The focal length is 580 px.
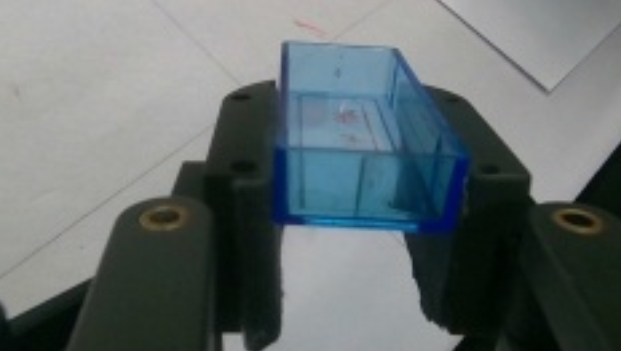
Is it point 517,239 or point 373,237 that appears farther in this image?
point 373,237

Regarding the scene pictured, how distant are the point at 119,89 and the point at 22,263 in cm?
6.7

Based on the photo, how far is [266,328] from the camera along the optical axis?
0.093 meters

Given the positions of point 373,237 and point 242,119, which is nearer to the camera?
point 242,119

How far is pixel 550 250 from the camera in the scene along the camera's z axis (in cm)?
7.5

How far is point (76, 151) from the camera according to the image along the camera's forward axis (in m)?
0.185

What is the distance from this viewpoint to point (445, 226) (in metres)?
0.091

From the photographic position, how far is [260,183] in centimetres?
8.4

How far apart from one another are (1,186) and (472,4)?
200 mm

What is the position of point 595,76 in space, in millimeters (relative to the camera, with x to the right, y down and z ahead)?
(124, -43, 255)

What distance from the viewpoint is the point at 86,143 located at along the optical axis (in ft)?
0.613

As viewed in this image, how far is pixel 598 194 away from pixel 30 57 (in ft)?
0.732

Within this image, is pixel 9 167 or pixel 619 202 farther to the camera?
pixel 619 202

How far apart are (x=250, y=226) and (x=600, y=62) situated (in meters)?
0.229

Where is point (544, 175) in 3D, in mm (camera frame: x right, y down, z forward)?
(90, 0, 224)

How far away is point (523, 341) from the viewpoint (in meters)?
0.087

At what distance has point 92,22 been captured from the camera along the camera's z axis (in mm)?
209

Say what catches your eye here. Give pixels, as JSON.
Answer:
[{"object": "clear blue cap", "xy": [365, 140]}]
